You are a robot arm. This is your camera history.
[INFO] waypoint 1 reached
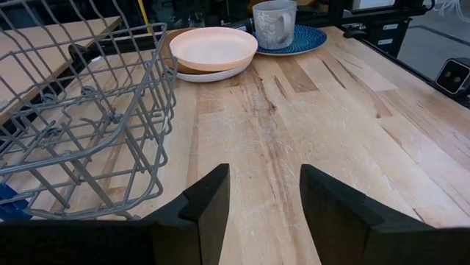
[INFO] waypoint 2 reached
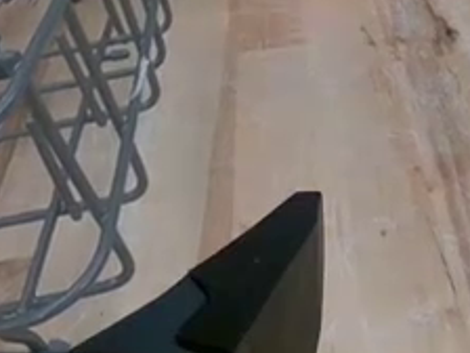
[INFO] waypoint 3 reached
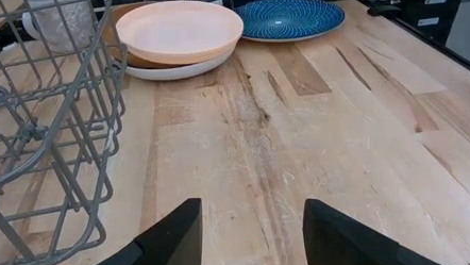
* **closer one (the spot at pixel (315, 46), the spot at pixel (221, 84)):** spot at pixel (221, 84)
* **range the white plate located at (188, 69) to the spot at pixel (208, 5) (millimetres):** 173
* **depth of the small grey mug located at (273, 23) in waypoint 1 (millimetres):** 534
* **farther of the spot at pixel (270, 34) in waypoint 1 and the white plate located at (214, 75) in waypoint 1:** spot at pixel (270, 34) in waypoint 1
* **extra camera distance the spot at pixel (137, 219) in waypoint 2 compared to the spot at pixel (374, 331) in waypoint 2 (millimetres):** 65
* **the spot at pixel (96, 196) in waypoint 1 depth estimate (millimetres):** 286
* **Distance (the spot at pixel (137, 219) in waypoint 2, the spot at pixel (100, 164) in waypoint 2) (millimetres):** 44
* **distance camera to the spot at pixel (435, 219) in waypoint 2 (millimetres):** 286
